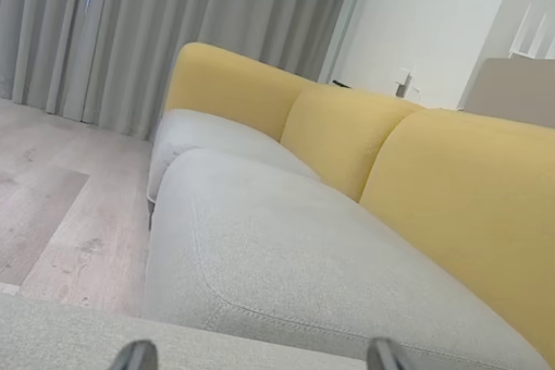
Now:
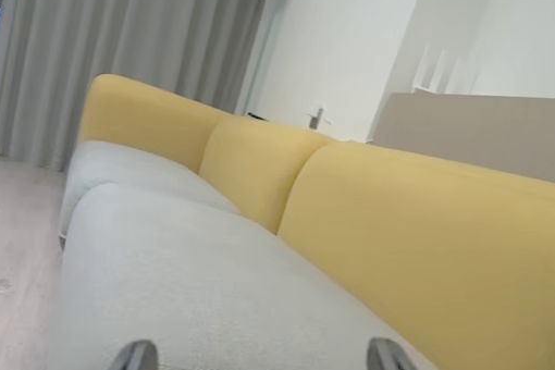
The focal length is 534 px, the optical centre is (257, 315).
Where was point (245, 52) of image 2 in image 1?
[331, 19]
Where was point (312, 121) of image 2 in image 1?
[400, 88]
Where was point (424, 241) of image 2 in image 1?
[515, 209]
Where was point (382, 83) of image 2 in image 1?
[477, 48]
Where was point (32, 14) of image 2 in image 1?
out of view
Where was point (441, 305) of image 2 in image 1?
[529, 274]
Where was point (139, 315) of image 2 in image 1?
[236, 266]
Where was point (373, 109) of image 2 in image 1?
[466, 75]
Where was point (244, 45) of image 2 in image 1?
[330, 11]
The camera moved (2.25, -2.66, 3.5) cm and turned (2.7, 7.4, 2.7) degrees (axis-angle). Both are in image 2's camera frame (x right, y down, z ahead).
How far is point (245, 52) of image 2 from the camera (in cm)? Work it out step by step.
Match in image 1: (331, 19)
Lens distortion: small
Corrected for the turn = (331, 19) rotated by (-2.7, -7.4, -2.7) degrees = (248, 52)
Disparity in x = 248 − 245 = 3 px, too small to triangulate
Depth ≈ 341.4 cm
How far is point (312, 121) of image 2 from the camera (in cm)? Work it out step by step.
Match in image 1: (400, 88)
Lens distortion: small
Corrected for the turn = (400, 88) rotated by (-2.7, -7.4, -2.7) degrees = (317, 118)
Disparity in x = 317 − 312 = 5 px, too small to triangulate
Depth ≈ 234.2 cm
